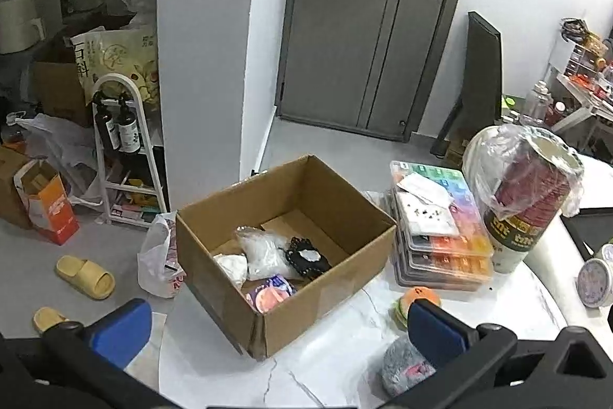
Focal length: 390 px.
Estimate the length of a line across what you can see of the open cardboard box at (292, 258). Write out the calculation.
Physical size ≈ 17.9 cm
Edges: (235, 184), (332, 309)
Apparent size = √((332 - 235)² + (309 - 184)²) = 158 px
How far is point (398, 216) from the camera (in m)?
0.534
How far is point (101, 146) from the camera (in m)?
1.142
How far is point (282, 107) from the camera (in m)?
2.054
